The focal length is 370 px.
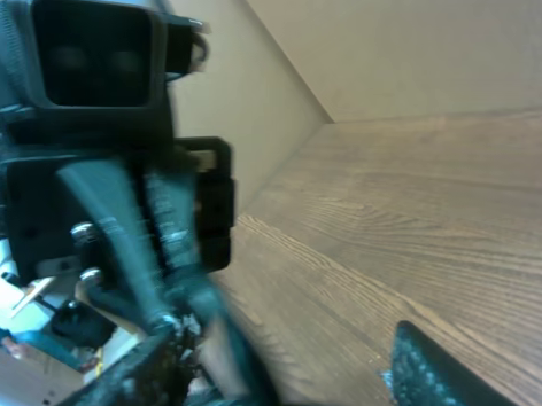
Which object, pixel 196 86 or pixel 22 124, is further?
pixel 196 86

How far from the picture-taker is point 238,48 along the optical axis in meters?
1.064

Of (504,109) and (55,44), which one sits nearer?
(55,44)

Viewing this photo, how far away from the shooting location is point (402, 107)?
0.822m

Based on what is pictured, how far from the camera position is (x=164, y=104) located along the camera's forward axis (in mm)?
163

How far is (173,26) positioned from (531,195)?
0.488 metres

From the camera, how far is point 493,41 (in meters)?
0.537

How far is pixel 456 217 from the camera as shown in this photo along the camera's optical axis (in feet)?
1.698

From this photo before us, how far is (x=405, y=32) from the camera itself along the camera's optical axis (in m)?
0.656

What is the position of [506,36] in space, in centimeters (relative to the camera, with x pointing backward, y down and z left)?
(-51.4, -24.4, -34.4)

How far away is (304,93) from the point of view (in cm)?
115.1

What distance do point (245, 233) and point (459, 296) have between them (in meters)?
0.631

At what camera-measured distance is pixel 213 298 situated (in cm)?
11.6

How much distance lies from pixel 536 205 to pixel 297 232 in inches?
17.93

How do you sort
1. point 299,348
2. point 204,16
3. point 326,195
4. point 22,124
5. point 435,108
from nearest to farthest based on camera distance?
point 22,124, point 299,348, point 435,108, point 326,195, point 204,16

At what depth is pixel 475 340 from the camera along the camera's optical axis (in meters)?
0.378

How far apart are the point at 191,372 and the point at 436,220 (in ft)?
1.722

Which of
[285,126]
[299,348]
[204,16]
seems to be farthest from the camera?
[285,126]

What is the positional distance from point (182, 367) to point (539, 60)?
2.072ft

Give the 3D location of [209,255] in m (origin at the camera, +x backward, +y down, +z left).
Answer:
(-0.199, 0.027, 0.032)

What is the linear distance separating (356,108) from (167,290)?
93.7cm

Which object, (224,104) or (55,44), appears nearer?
(55,44)

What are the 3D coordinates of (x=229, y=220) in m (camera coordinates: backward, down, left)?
(-0.207, 0.010, 0.022)
